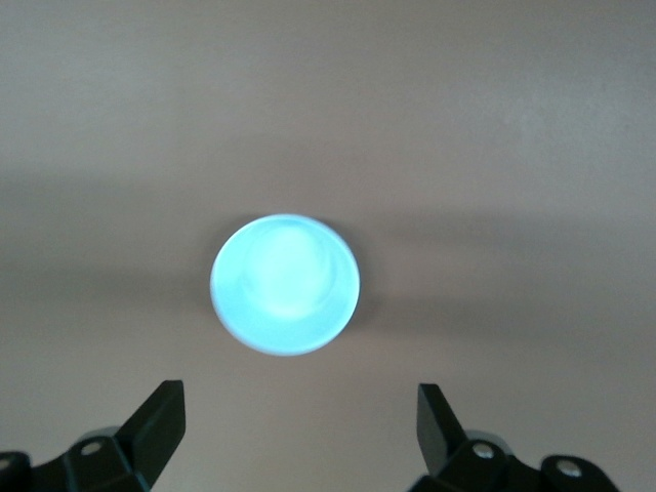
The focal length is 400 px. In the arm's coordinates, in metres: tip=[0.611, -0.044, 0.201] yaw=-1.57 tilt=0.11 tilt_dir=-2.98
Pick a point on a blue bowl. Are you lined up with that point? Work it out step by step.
Blue bowl: at (285, 277)
Spot straight below the gripper: (312, 262)
Error right in the picture: about -0.025 m
Error up in the picture: about -0.013 m
Picture right, in the arm's axes = (cos(yaw), sin(yaw)) = (cos(-1.57), sin(-1.57)) = (0.001, -1.000)
Picture up, in the arm's axes = (-sin(yaw), cos(yaw)) = (1.000, 0.001)
Move = error right * picture right + error up * picture up = -0.025 * (0.001, -1.000) + (-0.013) * (1.000, 0.001) = (-0.013, 0.025) m
Goal = tip + move = (0.611, -0.044) + (-0.013, 0.025) = (0.598, -0.019) m
Distance to move = sqrt((-0.013)^2 + 0.025^2) = 0.028 m
Lined up (within 0.02 m)? 0.028 >= 0.02, so no
